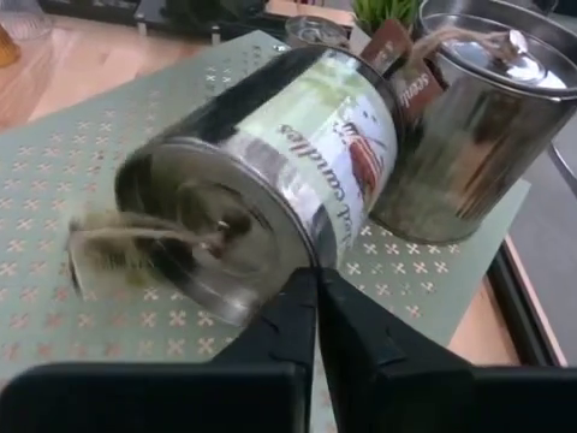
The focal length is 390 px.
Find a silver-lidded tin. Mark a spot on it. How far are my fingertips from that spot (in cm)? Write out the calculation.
Where the fingertips would meet: pixel (316, 284), depth ≈ 10.9 cm
Silver-lidded tin: pixel (267, 170), depth ≈ 10.7 cm
Ahead = object depth - fingertip depth = 10.7 - 10.9 = -0.2 cm
Right of the fingertips ≈ -1.4 cm
Down from the fingertips ≈ -3.2 cm
Distance = √(ahead² + right² + down²) = √((-0.2)² + (-1.4)² + (-3.2)²) = 3.5 cm
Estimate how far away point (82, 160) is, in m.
0.191
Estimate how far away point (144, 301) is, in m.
0.149
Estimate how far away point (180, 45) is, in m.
0.566
